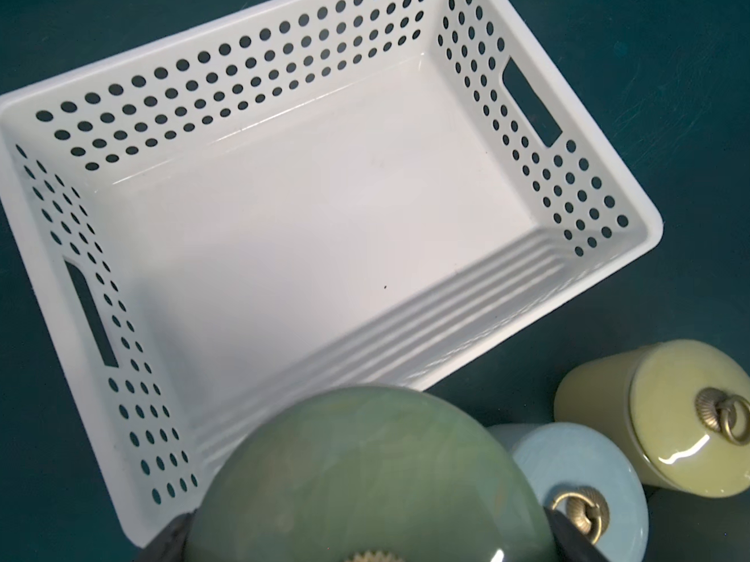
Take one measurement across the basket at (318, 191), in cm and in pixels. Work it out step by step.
Real size ≈ 33.2 cm
Opposite edges: (49, 332), (547, 57)
Size in pixels = √((547 - 49)² + (332 - 57)²) = 569 px
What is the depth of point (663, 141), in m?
0.350
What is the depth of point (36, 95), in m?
0.221
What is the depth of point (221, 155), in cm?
30.6
